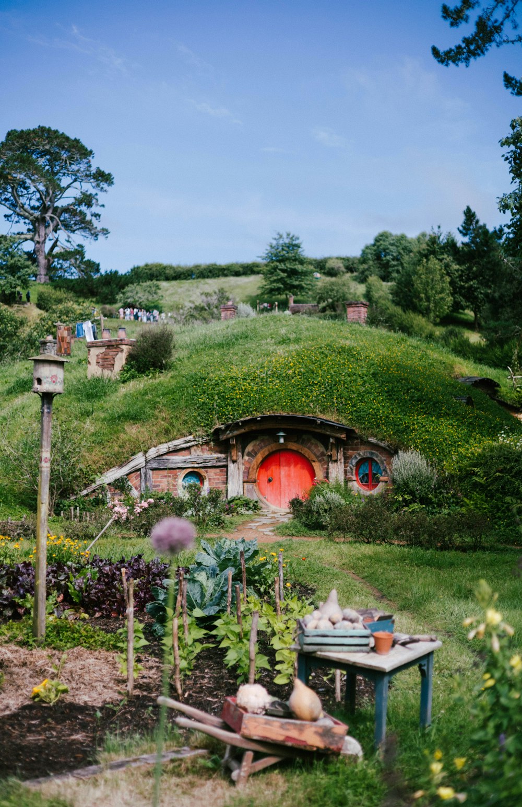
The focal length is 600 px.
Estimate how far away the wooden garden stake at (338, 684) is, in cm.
485.4
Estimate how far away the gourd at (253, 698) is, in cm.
358.6
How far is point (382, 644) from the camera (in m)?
3.865
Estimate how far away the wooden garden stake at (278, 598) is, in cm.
596.1
